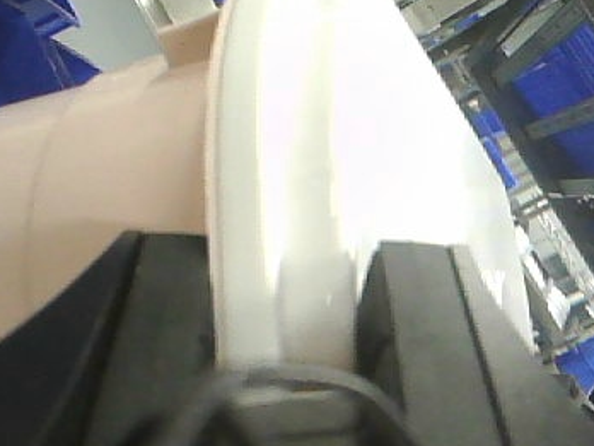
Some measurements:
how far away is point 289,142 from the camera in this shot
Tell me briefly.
The range from the camera to point 289,142 is 4.3 inches.

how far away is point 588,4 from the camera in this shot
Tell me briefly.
The range from the camera to point 588,4 is 42.7 inches.

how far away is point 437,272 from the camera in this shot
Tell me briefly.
The range from the camera to point 437,272 is 4.2 inches.

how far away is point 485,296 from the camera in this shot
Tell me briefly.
The range from the camera to point 485,296 is 4.2 inches.

